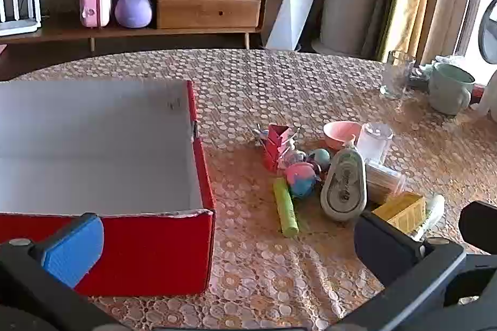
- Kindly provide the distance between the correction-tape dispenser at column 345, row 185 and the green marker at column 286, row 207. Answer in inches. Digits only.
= 2.8
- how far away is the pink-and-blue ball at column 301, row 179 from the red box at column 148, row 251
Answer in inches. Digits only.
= 8.3
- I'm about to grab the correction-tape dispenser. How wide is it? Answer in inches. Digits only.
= 1.8
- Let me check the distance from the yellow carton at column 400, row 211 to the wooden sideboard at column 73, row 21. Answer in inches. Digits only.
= 71.9
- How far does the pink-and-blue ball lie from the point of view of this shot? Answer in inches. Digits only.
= 17.3
